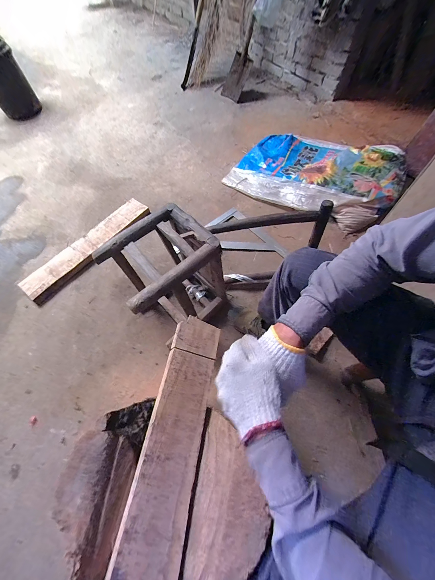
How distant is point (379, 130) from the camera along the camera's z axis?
1.35m

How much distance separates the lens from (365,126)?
1379mm

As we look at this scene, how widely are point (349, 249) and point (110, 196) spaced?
52.87 inches

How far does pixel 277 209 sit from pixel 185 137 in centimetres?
85.6

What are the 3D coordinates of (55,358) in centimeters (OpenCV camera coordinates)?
(-62.3, 26.2, 87.6)

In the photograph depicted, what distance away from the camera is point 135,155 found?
58.78 inches

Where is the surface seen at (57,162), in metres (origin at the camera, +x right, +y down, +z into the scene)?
(-1.047, -0.835, 1.499)

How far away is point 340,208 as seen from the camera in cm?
106.8

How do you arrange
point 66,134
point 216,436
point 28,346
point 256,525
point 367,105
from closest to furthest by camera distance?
1. point 256,525
2. point 216,436
3. point 28,346
4. point 367,105
5. point 66,134

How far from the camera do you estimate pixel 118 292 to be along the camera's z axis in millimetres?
1005

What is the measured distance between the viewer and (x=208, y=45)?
5.065 feet

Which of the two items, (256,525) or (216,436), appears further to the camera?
(216,436)

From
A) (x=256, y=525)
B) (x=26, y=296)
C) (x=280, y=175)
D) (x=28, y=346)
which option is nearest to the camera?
(x=256, y=525)

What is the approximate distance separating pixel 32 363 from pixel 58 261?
0.44m

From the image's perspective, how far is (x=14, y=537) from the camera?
0.64 meters

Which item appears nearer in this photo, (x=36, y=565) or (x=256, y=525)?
(x=256, y=525)

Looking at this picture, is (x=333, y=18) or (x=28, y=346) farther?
(x=333, y=18)

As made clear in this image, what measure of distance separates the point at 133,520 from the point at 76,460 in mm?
138

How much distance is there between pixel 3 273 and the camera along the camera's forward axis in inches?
42.10

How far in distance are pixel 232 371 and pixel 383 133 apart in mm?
1731

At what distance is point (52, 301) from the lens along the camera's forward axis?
98.1 cm

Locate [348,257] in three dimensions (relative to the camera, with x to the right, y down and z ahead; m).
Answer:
(0.224, -0.055, 0.390)

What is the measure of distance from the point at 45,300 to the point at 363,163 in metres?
1.64
